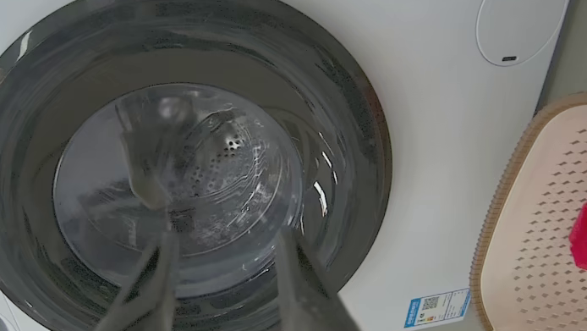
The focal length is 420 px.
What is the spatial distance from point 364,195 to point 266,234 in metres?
0.135

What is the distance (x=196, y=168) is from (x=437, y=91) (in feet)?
0.917

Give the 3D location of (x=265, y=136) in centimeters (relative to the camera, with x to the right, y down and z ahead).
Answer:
(-3.4, -3.3, 49.0)

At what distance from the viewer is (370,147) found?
1.591 ft

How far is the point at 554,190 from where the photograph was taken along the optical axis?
45.5 centimetres

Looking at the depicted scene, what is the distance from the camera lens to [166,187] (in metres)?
0.492

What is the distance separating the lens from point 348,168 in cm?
50.4

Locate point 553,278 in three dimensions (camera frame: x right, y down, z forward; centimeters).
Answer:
(28.3, 12.4, 50.4)

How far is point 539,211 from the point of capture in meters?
0.469

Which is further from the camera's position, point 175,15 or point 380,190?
point 380,190

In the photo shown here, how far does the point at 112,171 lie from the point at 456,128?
0.393m

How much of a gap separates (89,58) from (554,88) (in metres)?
0.499

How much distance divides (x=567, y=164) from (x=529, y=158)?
3.9 centimetres

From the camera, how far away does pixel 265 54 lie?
39.7 centimetres

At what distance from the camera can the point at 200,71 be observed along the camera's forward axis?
15.65 inches

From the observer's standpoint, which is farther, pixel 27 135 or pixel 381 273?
pixel 381 273

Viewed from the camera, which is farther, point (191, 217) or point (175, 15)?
point (191, 217)

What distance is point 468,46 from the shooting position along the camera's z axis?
0.457m

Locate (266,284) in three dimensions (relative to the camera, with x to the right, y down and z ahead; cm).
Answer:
(-3.8, 16.0, 56.2)

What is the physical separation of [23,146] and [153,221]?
0.603ft

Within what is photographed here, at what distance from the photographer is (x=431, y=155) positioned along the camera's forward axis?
0.519m
